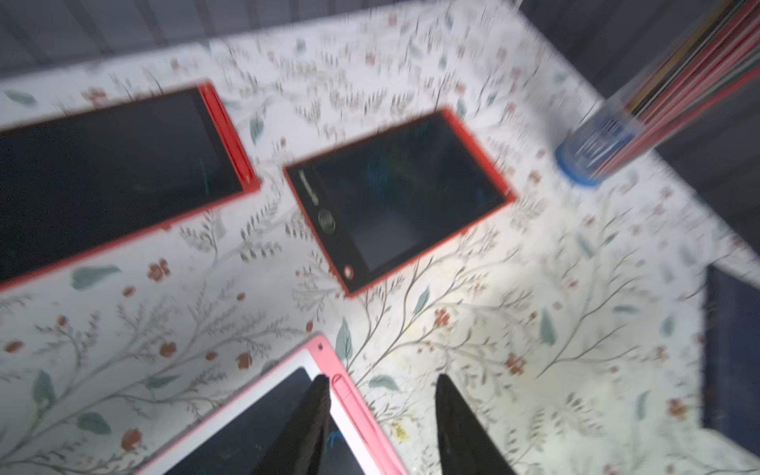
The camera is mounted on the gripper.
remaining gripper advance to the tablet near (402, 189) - 214 millimetres.
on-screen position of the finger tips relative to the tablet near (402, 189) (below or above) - Below.
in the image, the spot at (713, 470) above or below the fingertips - Below.
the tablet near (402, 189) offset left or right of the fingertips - 24 millimetres right.
